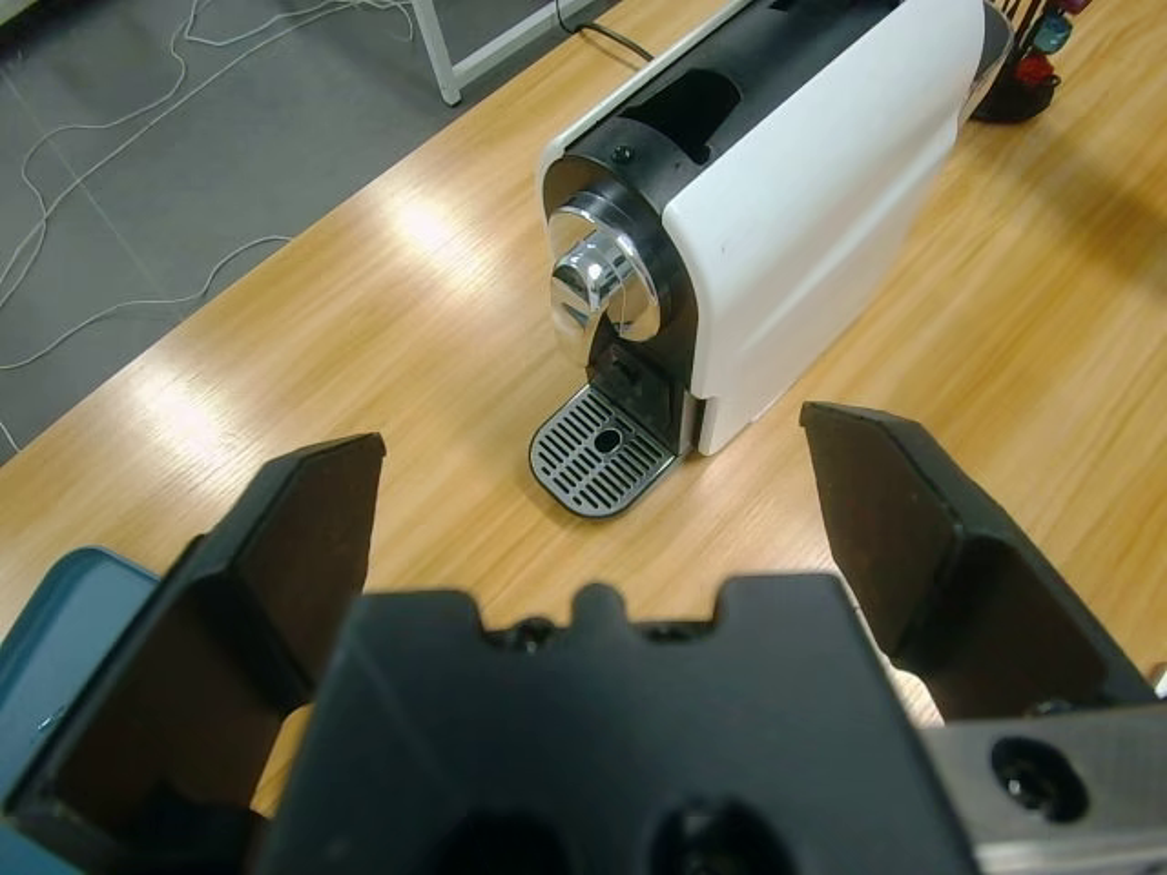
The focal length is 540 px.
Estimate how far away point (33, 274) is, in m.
1.667
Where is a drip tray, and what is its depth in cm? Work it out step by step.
Pixel: (593, 456)
Edges: (554, 416), (637, 498)
Apparent size = √((637 − 554)² + (498 − 416)²) = 117 px
Real size ≈ 8.2 cm
Depth = focal length × real size ÷ apparent size = 540 × 8.2 ÷ 117 = 37.8 cm
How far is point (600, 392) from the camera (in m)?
0.373
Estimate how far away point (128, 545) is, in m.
0.399
